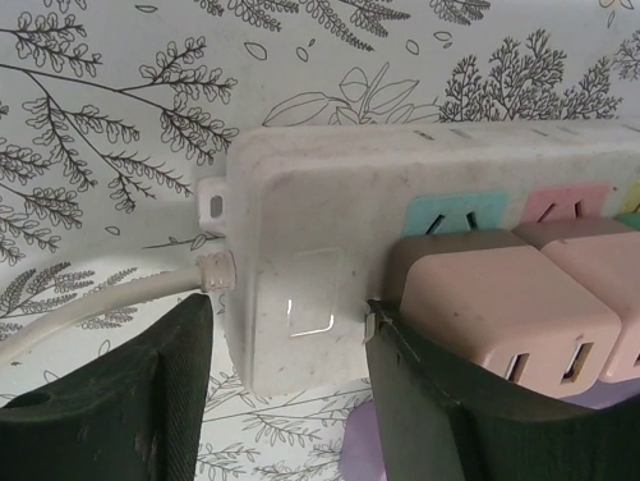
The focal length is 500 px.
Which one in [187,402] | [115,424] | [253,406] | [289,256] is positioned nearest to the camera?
[115,424]

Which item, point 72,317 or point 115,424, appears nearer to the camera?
point 115,424

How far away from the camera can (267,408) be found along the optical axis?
0.201m

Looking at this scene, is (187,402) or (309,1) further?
(309,1)

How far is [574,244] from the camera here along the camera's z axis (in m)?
0.145

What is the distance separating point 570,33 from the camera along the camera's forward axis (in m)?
0.170

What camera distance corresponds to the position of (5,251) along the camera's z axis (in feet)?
0.430

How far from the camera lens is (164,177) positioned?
0.139 m

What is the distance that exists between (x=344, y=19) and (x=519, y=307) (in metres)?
0.088

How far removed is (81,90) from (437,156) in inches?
3.64

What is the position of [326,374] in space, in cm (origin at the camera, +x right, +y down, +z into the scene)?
(0.2, 4.2, 15.7)

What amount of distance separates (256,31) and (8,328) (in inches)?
4.40

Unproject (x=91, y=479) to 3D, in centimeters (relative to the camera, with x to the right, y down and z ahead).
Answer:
(-2.8, 2.9, 5.9)

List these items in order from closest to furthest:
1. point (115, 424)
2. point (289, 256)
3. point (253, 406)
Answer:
point (115, 424) → point (289, 256) → point (253, 406)

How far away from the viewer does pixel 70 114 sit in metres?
0.122

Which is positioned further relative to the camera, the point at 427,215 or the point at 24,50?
the point at 427,215

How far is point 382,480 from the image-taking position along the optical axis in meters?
0.202

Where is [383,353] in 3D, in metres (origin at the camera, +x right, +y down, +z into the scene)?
(0.015, 0.026, 0.117)

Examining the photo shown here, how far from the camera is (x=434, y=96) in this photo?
162 millimetres

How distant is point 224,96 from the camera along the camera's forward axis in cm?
13.5

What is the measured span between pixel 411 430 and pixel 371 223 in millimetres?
59

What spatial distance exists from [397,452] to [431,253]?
2.09 inches

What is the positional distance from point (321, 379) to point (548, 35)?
13.3 cm
